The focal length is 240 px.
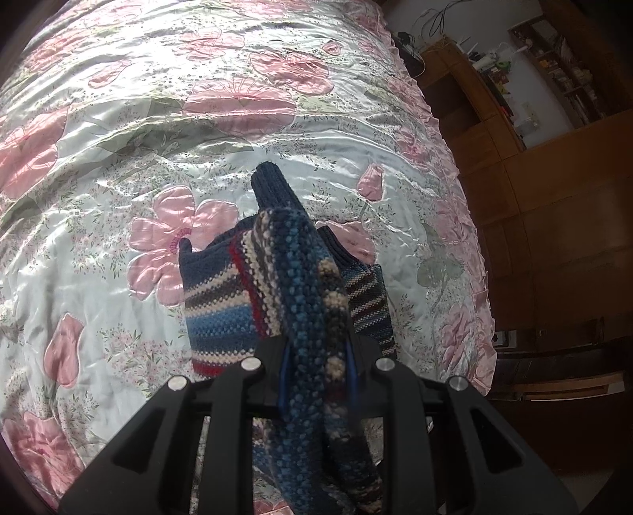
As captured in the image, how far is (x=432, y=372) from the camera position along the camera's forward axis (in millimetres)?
459

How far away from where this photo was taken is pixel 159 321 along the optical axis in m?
0.260

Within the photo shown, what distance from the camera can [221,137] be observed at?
35.1 cm

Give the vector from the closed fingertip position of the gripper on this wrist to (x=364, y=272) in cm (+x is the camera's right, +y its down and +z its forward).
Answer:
(7.7, -1.6, 25.9)

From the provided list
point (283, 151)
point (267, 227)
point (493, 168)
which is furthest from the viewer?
point (493, 168)

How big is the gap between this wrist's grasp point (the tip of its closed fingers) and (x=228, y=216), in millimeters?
273

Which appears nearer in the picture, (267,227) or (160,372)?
(267,227)

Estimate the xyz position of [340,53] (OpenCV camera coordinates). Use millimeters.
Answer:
(69, -643, 548)

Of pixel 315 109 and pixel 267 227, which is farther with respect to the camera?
pixel 315 109

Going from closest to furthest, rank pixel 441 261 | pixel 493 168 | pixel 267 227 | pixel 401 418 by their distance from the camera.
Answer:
pixel 401 418, pixel 267 227, pixel 441 261, pixel 493 168

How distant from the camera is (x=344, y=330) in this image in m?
0.107

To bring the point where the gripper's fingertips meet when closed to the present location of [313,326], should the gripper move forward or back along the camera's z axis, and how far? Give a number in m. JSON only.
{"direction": "back", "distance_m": 0.027}

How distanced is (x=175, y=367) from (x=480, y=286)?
808mm

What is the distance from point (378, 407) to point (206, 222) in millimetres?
334

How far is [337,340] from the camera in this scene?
105 mm

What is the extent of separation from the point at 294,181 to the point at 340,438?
0.391 metres

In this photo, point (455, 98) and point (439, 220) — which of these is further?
point (455, 98)

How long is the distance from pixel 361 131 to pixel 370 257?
0.946 feet

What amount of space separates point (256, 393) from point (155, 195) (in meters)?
0.342

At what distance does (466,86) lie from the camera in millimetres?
1225

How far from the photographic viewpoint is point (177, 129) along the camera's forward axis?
0.295 meters

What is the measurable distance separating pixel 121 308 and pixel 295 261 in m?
0.279

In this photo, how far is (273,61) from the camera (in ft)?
1.415

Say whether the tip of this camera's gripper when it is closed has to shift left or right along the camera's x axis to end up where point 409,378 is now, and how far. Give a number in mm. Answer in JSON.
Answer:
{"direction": "right", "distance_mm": 31}

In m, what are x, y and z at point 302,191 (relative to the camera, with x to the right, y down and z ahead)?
(-0.026, -0.119, 0.408)

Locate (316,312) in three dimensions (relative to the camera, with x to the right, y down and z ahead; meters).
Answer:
(0.000, 0.023, 0.106)

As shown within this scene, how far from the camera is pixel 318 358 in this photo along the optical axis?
9.6 cm
